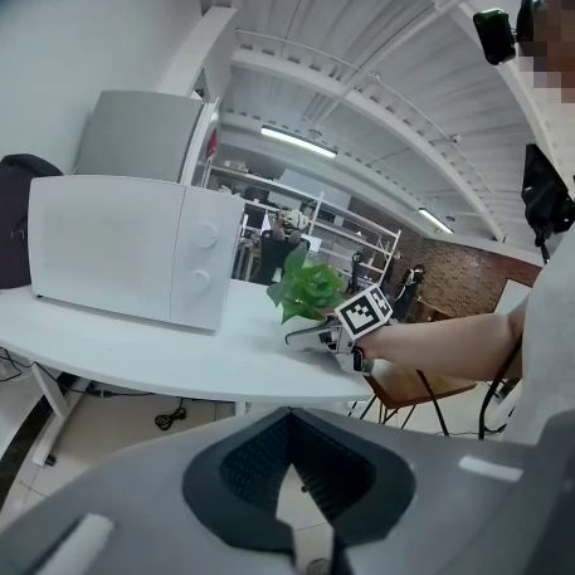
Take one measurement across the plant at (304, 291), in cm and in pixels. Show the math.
Actual size ~ 13.2 cm
Edges: (282, 321), (325, 265)
Apparent size = sqrt((325 - 282)**2 + (321 - 265)**2) = 71 px
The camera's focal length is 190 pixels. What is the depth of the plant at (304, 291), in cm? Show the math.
Depth = focal length * actual size / apparent size = 190 * 13.2 / 71 = 35.3 cm
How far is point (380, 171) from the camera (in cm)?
301.5
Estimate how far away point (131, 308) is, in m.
0.295
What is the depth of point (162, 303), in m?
0.304
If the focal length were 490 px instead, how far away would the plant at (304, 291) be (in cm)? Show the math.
Depth = focal length * actual size / apparent size = 490 * 13.2 / 71 = 91.1 cm
